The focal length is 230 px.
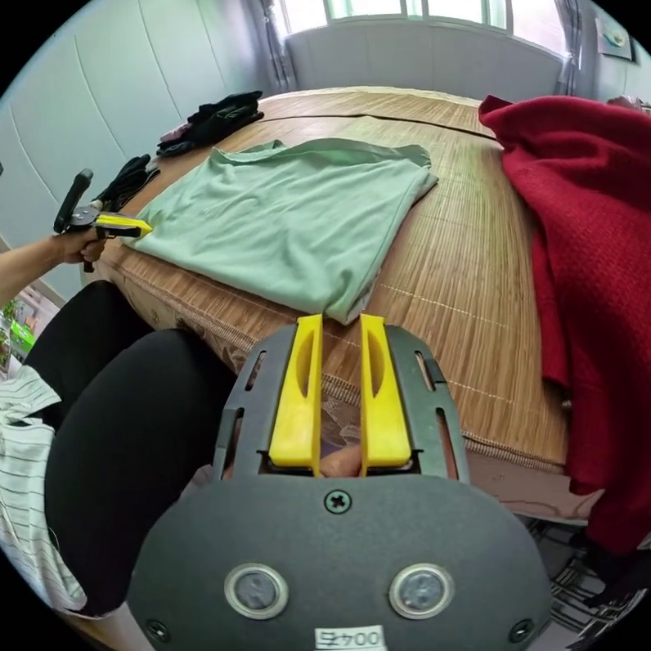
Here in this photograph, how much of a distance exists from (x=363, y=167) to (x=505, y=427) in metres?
0.50

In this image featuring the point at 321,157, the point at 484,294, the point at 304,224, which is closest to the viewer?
the point at 484,294

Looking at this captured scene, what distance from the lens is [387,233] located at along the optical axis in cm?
27.3

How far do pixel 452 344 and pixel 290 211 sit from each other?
323mm

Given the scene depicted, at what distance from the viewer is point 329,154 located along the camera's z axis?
1.468 feet

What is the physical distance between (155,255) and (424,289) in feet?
1.63

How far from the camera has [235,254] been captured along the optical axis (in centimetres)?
32.7

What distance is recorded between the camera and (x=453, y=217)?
313 millimetres

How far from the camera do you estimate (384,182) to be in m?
0.36

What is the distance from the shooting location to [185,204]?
0.48 meters

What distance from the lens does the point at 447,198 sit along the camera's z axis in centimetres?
34.2

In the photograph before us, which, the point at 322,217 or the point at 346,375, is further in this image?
the point at 322,217

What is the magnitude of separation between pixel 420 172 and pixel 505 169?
268mm

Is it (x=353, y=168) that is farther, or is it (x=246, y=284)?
(x=353, y=168)

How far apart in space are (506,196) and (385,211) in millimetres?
305

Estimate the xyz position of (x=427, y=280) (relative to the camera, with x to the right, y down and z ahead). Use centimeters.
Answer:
(12.6, -5.7, 26.1)

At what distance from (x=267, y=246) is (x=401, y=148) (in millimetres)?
374

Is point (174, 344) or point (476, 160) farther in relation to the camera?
point (476, 160)

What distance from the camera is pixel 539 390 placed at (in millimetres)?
168

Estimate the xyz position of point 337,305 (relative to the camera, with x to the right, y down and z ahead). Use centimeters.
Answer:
(1.2, -2.1, 23.8)

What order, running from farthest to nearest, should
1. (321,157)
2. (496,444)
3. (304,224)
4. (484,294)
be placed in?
(321,157) > (304,224) > (484,294) > (496,444)

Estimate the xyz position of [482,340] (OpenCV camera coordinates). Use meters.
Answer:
(0.171, 0.016, 0.209)

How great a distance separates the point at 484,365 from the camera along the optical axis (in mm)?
196
